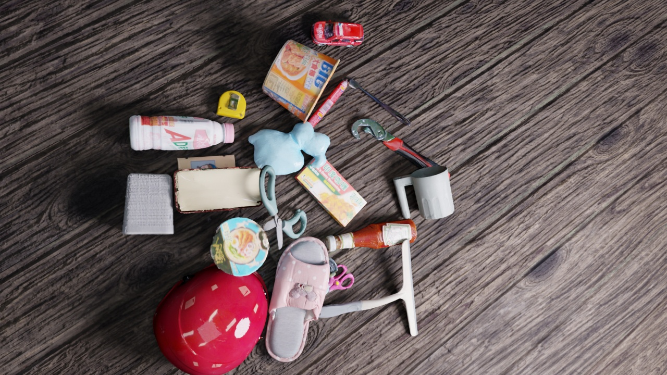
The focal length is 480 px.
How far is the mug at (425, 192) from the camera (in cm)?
109.8
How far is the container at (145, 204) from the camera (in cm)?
92.4
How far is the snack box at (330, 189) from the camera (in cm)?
106.0
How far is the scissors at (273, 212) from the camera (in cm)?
97.8
